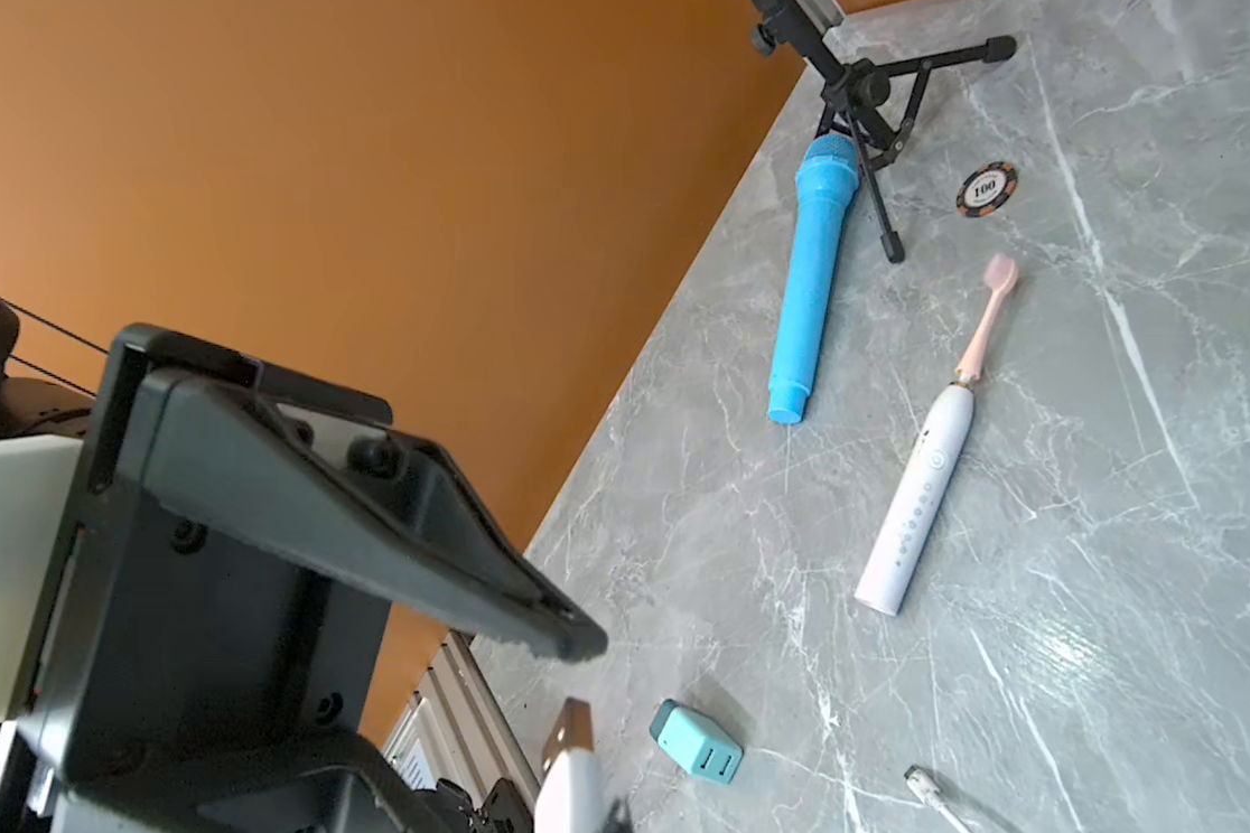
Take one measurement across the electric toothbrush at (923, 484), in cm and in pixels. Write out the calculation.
Real size ≈ 21.7 cm
Edge pixels: (874, 608), (1012, 260)
Size in pixels = √((1012 - 874)² + (608 - 260)²) = 374 px
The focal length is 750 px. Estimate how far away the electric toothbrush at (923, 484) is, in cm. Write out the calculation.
Distance from the camera = focal length · real size / size in pixels = 750 · 21.7 / 374 = 43.5 cm
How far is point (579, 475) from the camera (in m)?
0.77
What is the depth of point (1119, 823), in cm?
32.4
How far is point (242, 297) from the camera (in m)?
0.66
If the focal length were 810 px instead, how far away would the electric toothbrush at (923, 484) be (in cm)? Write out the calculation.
Distance from the camera = focal length · real size / size in pixels = 810 · 21.7 / 374 = 47.0 cm
